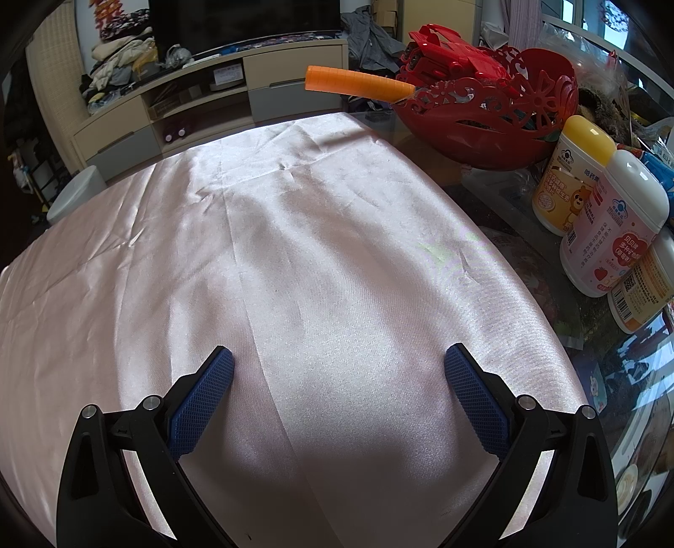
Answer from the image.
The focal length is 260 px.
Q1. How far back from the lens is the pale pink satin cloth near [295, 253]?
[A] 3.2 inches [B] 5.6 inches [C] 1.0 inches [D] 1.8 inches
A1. [B] 5.6 inches

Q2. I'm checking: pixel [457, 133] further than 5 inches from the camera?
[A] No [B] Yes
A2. [B] Yes

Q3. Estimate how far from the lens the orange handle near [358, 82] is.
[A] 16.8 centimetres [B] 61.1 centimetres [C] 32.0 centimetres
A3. [A] 16.8 centimetres

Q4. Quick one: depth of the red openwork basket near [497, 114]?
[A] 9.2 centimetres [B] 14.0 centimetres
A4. [B] 14.0 centimetres

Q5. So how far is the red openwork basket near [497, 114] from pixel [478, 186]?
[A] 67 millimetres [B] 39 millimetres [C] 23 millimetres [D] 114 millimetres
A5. [A] 67 millimetres

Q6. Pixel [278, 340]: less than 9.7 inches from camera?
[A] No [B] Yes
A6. [B] Yes

